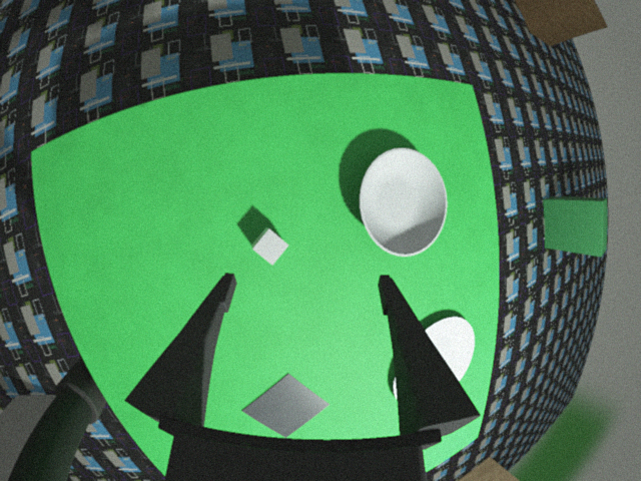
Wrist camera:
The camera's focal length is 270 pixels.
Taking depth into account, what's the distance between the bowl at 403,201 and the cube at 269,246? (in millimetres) 210 millimetres
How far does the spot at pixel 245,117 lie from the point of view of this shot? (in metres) 0.31 metres
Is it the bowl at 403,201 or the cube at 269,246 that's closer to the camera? the cube
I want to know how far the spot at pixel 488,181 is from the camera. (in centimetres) 45 centimetres
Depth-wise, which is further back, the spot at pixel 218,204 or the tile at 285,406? the tile at 285,406
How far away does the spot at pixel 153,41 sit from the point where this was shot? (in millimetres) 699 millimetres
